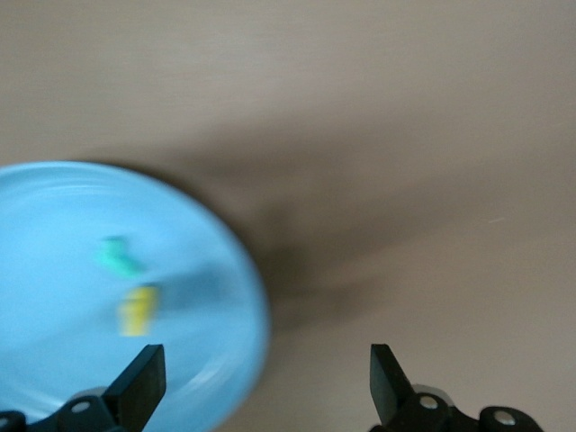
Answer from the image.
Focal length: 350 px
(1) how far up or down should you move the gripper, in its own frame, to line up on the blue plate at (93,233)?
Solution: Up: 5.1 centimeters
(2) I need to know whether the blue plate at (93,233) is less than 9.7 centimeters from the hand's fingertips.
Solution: Nope
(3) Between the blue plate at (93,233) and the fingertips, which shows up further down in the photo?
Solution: The fingertips
